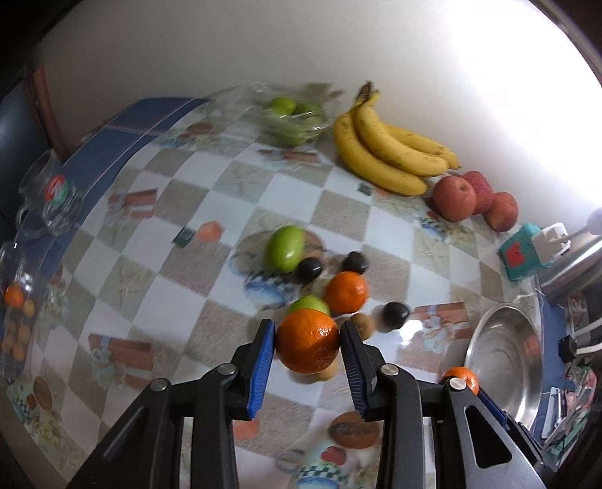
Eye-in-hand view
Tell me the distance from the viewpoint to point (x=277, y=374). ~19.2cm
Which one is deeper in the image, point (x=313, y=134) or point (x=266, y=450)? Point (x=313, y=134)
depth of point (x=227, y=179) ~27.7cm
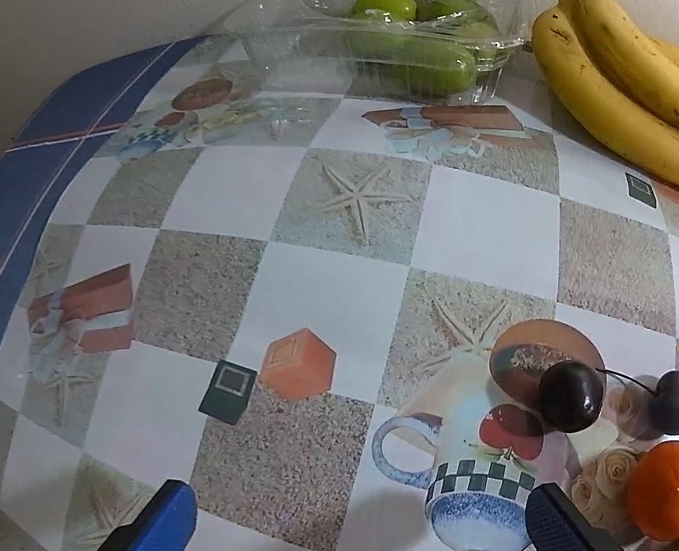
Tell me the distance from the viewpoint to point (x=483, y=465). ~12.8cm
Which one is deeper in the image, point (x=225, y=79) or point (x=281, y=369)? Point (x=225, y=79)
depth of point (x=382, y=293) ~16.8cm
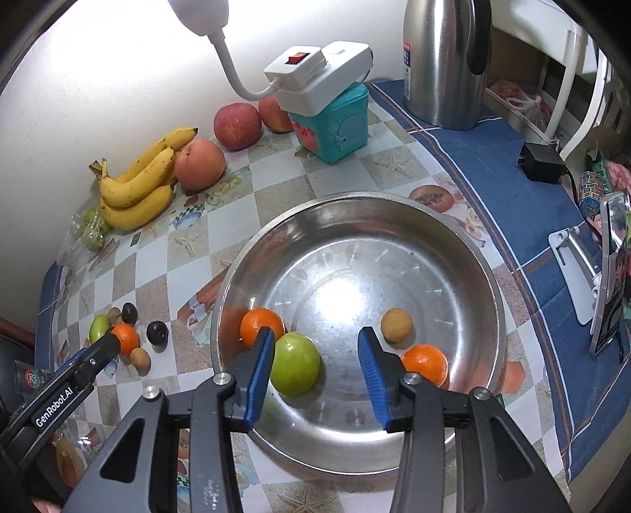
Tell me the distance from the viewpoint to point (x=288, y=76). ~14.9cm
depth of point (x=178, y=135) ~28.0cm
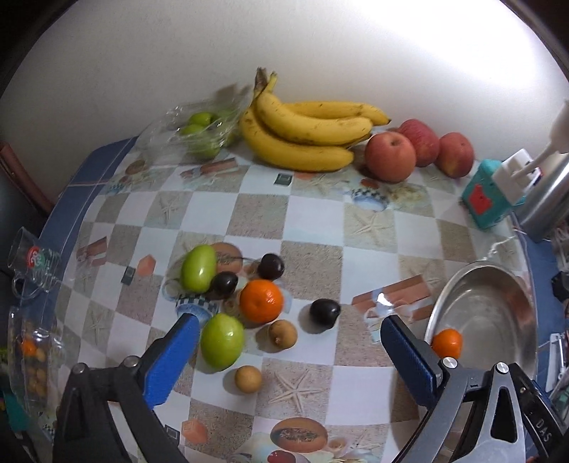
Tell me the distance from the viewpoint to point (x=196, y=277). ~19.5cm
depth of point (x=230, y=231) ~24.8cm
